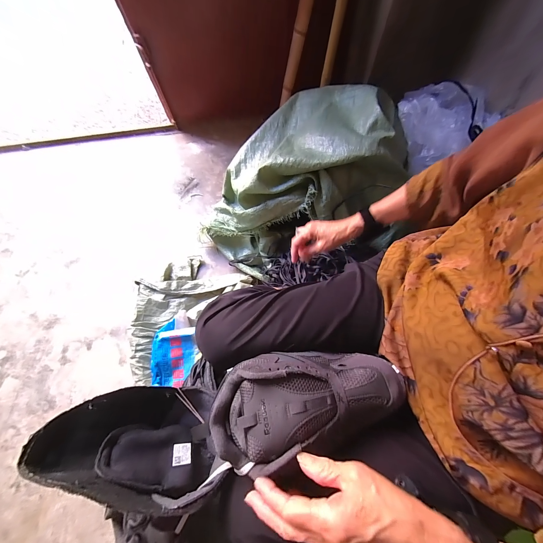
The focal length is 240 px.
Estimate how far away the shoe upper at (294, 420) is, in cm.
29.8
